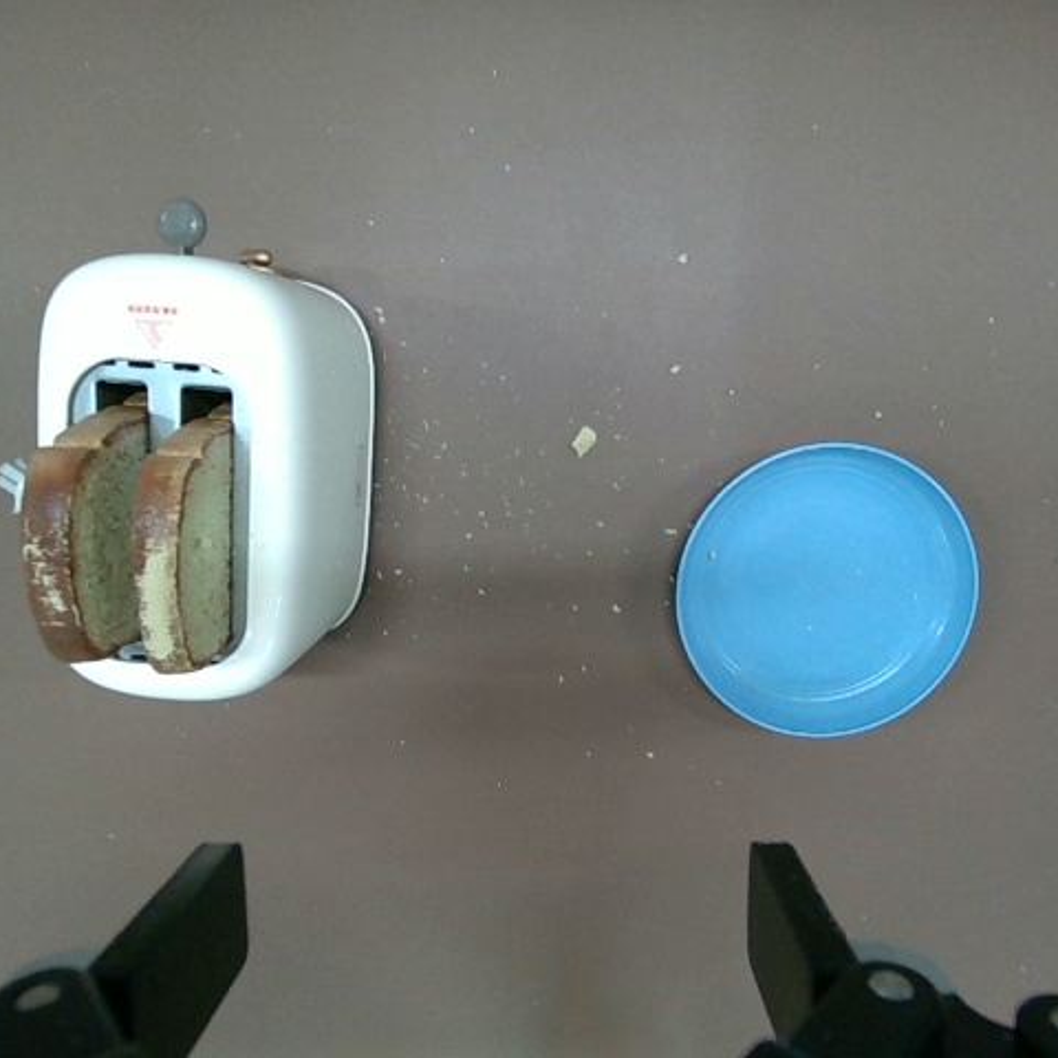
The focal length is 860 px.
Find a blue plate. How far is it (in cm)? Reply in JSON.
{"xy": [827, 567], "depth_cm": 57.3}
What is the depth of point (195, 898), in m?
0.13
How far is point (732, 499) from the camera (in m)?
0.56
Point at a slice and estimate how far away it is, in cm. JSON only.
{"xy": [78, 490], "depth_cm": 35.0}
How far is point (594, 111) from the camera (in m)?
0.53
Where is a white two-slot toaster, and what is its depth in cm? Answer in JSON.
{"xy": [201, 331], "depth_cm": 39.9}
